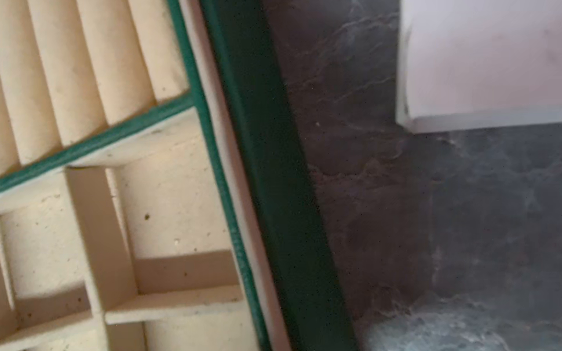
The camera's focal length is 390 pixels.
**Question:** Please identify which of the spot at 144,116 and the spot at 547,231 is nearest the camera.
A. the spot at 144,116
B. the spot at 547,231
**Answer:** A.

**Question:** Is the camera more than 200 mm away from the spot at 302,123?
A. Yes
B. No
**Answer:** B.

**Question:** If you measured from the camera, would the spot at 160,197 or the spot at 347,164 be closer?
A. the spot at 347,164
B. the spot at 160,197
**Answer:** B.

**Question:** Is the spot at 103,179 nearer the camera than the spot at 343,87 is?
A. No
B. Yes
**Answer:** B.

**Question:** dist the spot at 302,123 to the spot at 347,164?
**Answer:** 22 mm.

